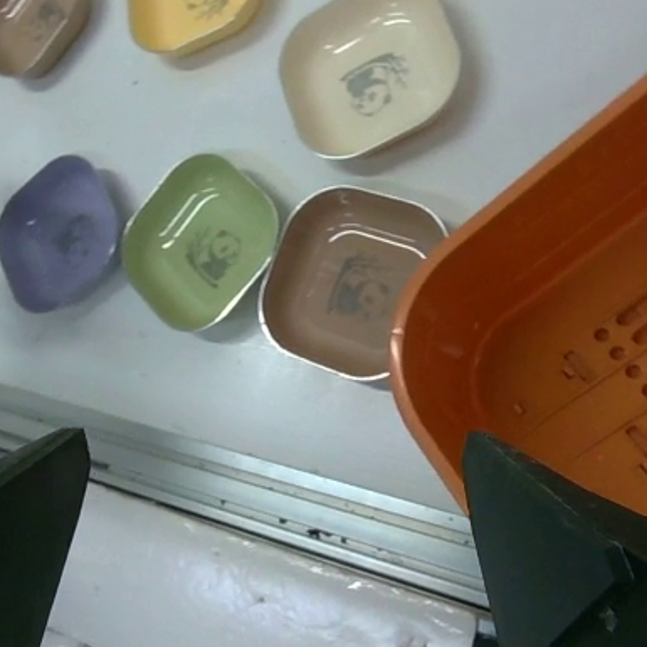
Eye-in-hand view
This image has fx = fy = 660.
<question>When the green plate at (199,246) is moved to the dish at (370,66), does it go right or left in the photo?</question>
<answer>Right</answer>
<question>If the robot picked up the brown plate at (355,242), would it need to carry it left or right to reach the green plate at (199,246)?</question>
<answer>Left</answer>
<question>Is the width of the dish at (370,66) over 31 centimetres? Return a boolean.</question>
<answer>False</answer>
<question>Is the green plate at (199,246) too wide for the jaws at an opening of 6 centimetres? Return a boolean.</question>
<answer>True</answer>
